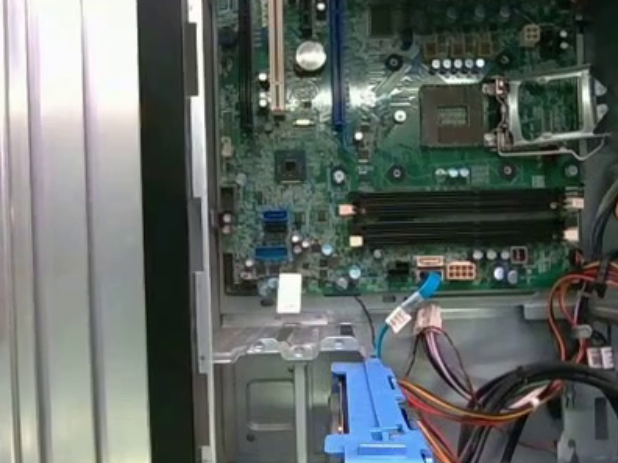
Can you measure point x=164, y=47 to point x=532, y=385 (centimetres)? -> roughly 28.2 centimetres
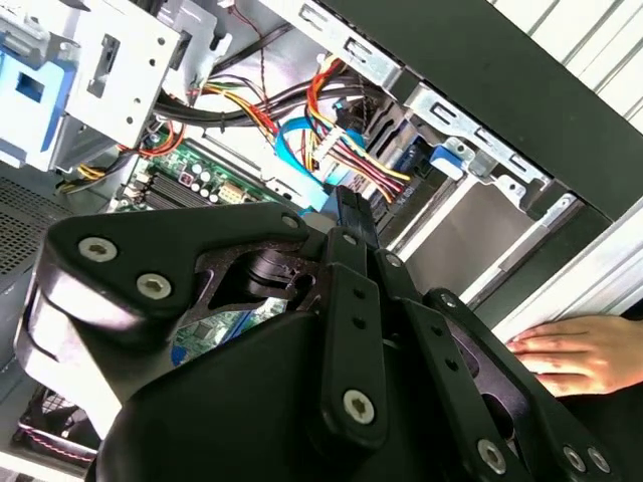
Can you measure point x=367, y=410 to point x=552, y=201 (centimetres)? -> roughly 17.7 centimetres
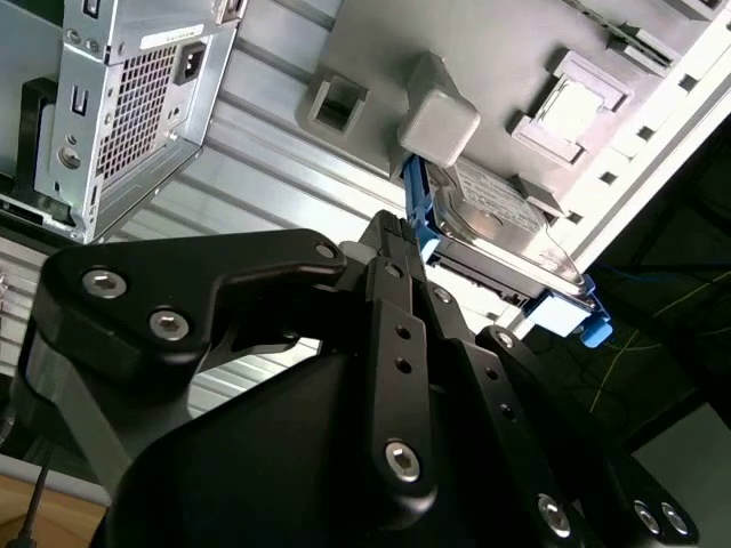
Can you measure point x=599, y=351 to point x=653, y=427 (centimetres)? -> roughly 48.5 centimetres
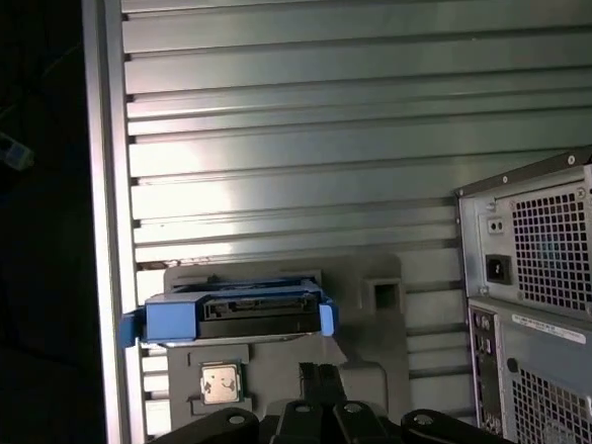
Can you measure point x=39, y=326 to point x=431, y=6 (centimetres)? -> roughly 129.0 centimetres
